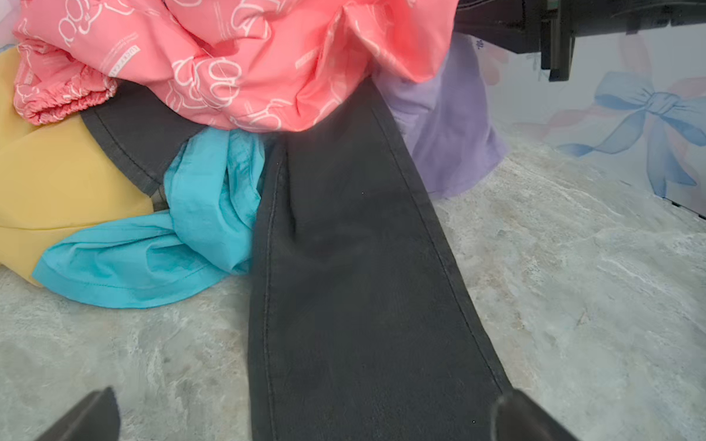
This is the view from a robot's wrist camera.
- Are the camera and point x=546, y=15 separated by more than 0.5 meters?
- no
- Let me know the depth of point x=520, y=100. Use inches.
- 25.3 inches
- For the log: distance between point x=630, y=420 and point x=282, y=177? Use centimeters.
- 33.7 centimeters
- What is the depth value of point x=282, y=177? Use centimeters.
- 36.0 centimeters
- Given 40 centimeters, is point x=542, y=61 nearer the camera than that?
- yes
